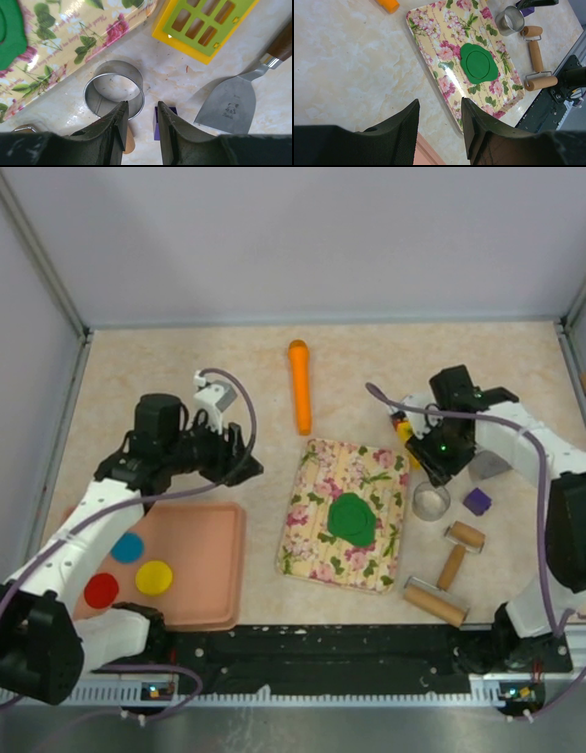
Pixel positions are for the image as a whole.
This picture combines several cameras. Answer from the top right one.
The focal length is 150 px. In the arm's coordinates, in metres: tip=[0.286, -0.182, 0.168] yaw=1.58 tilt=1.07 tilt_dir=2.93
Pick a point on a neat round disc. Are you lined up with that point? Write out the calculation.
Neat round disc: at (477, 62)
Spot straight below the gripper: (414, 103)
Gap right in the image ≈ 0.143 m
Gap up in the image ≈ 0.096 m
Image right, in the arm's axes = (cos(yaw), sin(yaw)) = (cos(1.58), sin(1.58)) = (-0.009, 1.000)
Image up, in the arm's axes = (-sin(yaw), cos(yaw)) = (-1.000, -0.009)
Move = gap right × image right + gap up × image up = 0.143 × (-0.009, 1.000) + 0.096 × (-1.000, -0.009) = (-0.097, 0.142) m
Goal = tip + move = (0.286, -0.182) + (-0.097, 0.142) = (0.189, -0.040) m
Length of the move = √((-0.097)² + 0.142²) = 0.172 m
Lined up (within 0.02 m)? 0.172 ≥ 0.02, so no
